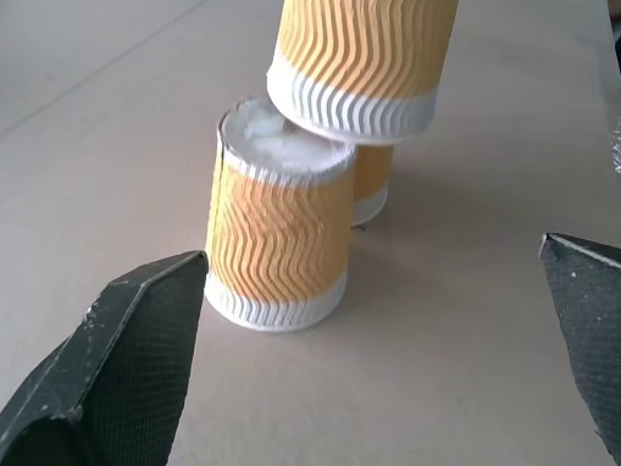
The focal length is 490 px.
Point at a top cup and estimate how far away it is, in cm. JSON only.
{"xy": [370, 6], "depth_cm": 14.6}
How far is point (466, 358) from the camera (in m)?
0.22
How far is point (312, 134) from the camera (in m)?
0.18
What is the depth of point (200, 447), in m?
0.18
